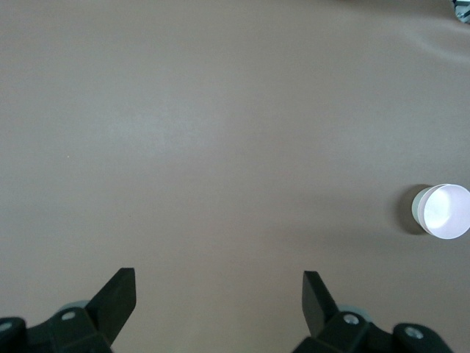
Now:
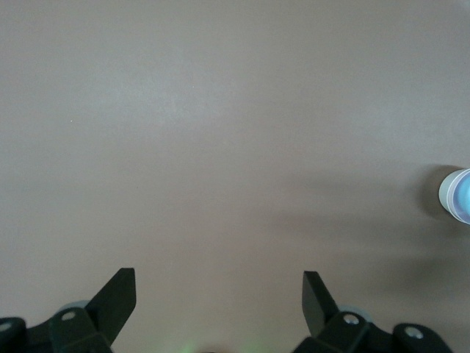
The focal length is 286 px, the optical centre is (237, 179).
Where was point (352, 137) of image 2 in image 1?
[328, 161]
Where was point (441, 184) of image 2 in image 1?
[414, 200]
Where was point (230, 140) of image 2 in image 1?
[216, 168]
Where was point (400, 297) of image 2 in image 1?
[386, 312]
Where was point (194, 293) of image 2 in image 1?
[187, 317]
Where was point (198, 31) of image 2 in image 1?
[183, 72]
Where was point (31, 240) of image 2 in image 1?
[29, 271]
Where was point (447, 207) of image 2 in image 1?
[418, 220]
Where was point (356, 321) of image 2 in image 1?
on the gripper
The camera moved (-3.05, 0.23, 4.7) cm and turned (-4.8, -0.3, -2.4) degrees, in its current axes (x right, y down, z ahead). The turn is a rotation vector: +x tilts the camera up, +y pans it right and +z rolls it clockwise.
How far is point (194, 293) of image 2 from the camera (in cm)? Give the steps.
In image 1: (187, 317)
Lens distortion: small
Corrected for the turn = (187, 317) rotated by (4.8, 0.3, 2.4) degrees = (185, 286)
Shift in x = 185 - 194 = -9 px, too small to triangulate
Depth by eye ≈ 68.7 cm
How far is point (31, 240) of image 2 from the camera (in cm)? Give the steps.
In image 1: (29, 271)
Lens distortion: small
Corrected for the turn = (29, 271) rotated by (4.8, 0.3, 2.4) degrees = (33, 236)
Shift in y = 236 - 240 = -4 px, too small to triangulate
Depth by eye ≈ 68.3 cm
